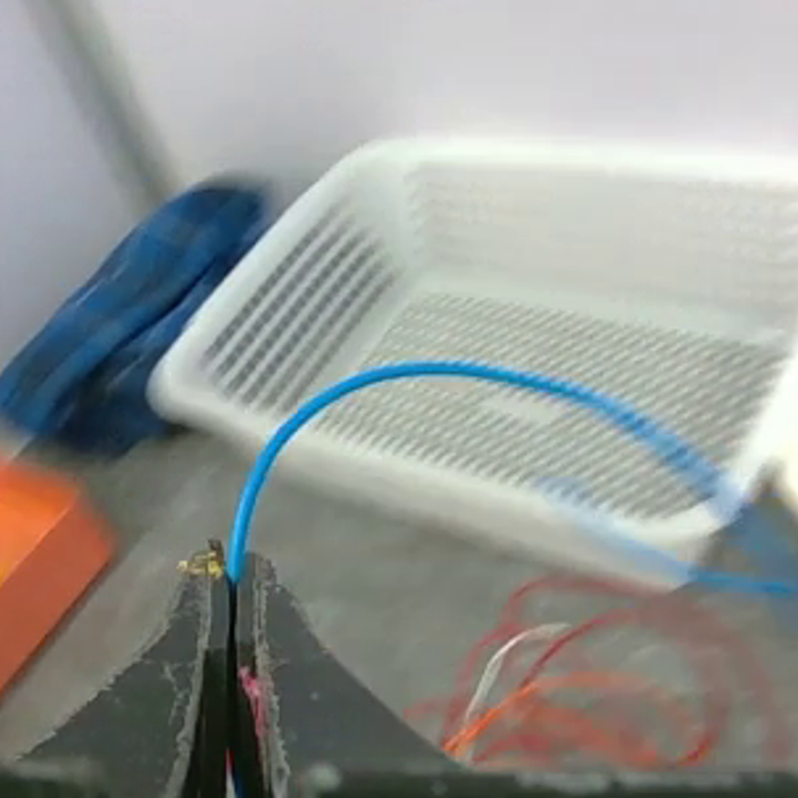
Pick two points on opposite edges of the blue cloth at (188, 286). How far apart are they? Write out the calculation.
Actual size ≈ 23.0 cm
Edges: (49, 438), (265, 204)
Size in the image = √((265 − 49)² + (438 − 204)²) = 318 px
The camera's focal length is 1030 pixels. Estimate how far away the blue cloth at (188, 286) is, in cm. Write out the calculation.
Distance from the camera = focal length × actual size ÷ size in the image = 1030 × 23.0 ÷ 318 = 74.5 cm
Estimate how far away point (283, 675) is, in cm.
9.6
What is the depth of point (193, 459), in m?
0.729
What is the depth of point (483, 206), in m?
0.691
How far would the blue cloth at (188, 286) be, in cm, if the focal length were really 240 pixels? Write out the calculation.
Distance from the camera = focal length × actual size ÷ size in the image = 240 × 23.0 ÷ 318 = 17.4 cm
